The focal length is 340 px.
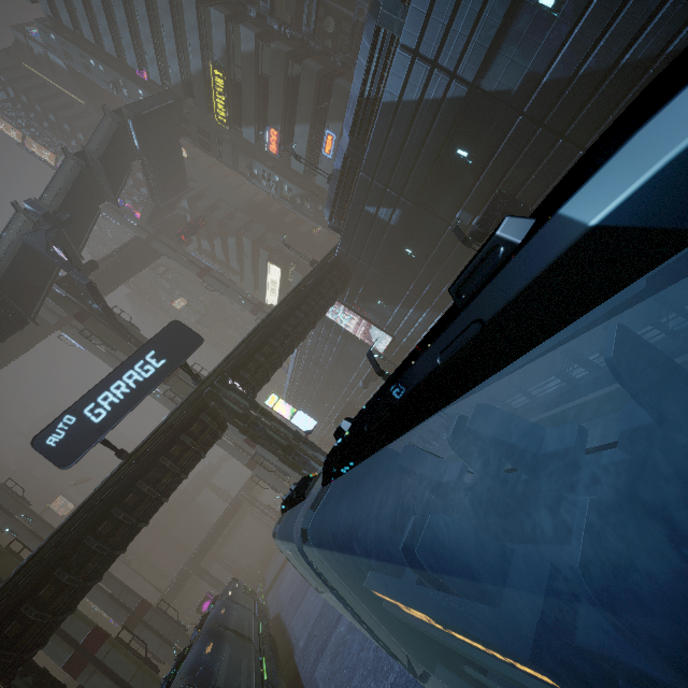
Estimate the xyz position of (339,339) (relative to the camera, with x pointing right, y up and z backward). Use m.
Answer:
(-0.47, 0.47, -33.62)

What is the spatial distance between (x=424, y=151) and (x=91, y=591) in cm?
4152

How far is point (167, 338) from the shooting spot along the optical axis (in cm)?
1719

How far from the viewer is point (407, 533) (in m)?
3.12

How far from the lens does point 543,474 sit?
3.05 m

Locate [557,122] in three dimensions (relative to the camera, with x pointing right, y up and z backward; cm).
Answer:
(848, 882, -1366)

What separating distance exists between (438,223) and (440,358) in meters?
19.9

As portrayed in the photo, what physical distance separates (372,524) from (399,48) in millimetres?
18260

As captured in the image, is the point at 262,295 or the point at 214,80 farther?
the point at 262,295

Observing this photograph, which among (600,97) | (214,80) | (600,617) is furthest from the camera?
(214,80)

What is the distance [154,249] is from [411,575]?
187 ft

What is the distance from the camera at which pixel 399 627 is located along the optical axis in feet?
16.7

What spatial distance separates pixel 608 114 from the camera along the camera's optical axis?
1290 centimetres

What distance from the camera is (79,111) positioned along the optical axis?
54.5 meters

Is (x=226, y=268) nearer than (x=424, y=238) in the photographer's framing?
No

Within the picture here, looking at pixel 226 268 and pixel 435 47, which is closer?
pixel 435 47

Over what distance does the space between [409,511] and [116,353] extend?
1679 inches

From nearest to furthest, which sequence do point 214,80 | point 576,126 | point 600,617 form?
point 600,617, point 576,126, point 214,80

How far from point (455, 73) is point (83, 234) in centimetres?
3306

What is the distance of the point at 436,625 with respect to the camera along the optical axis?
1.85 m

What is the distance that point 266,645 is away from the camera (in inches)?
794

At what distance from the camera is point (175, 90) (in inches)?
1388

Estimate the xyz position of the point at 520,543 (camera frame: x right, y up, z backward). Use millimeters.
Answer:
(1787, -2015, -3477)
